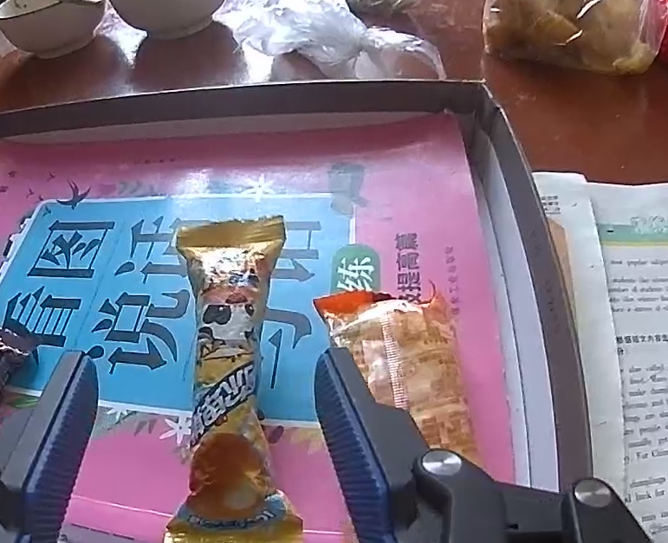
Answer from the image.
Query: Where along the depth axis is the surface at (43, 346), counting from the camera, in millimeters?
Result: 199mm
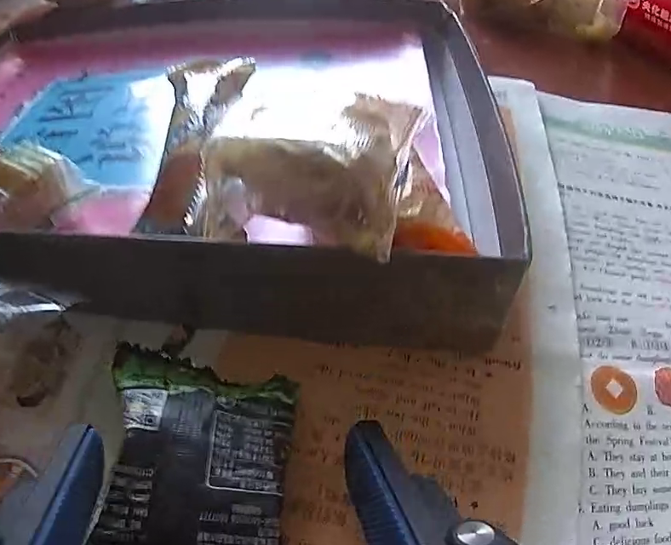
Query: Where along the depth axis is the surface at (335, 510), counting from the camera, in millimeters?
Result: 125mm
